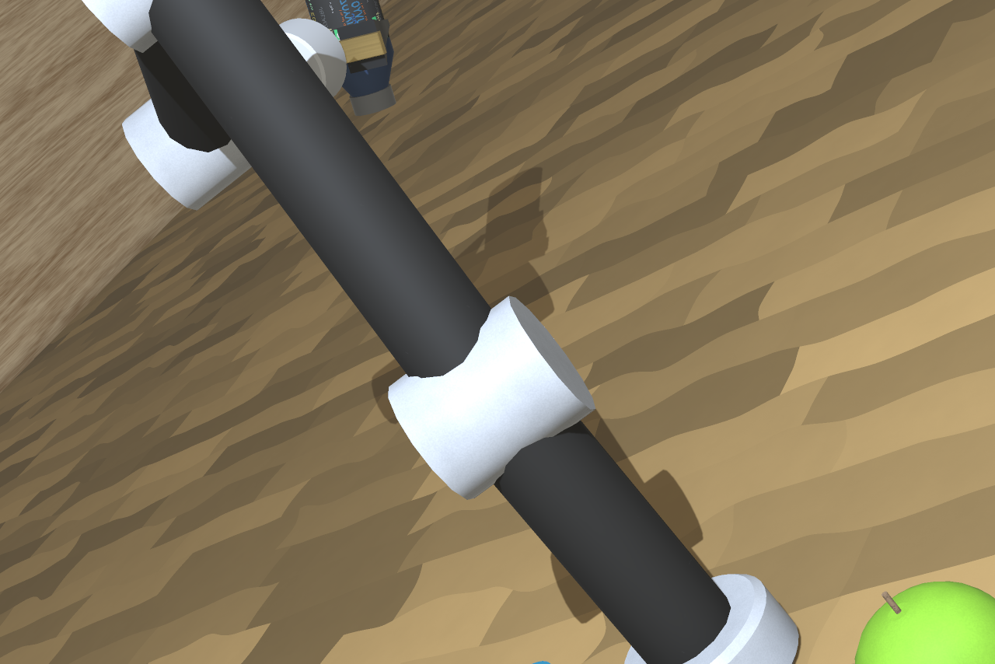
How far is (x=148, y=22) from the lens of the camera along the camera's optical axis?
81.2 centimetres

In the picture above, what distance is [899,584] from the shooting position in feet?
2.75

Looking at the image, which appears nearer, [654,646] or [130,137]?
[654,646]

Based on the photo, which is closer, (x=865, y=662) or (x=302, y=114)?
(x=865, y=662)

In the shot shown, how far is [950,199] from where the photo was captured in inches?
45.86

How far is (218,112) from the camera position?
31.88 inches

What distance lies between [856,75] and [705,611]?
790mm

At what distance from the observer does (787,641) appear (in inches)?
33.07

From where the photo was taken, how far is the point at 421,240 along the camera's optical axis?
0.80 m

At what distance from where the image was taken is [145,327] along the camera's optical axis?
2992 mm

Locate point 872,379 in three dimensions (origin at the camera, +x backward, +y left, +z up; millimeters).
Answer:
(-1029, -217, -28)

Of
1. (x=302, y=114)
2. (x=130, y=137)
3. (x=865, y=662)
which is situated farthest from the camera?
(x=130, y=137)

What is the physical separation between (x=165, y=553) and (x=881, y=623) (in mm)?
1160

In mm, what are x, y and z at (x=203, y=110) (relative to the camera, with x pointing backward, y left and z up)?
(-932, 154, 116)

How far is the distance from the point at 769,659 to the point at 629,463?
1.140ft

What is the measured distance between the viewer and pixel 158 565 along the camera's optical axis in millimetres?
1735

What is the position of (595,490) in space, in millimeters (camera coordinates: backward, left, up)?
(-812, -45, -72)

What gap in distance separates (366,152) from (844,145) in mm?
669

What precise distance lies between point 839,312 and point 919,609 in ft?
1.52

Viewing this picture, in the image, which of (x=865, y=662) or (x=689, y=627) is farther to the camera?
(x=689, y=627)

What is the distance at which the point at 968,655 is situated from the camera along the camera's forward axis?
675 millimetres

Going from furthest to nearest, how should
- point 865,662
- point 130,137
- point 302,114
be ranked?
point 130,137 → point 302,114 → point 865,662

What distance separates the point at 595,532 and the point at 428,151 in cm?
178.8
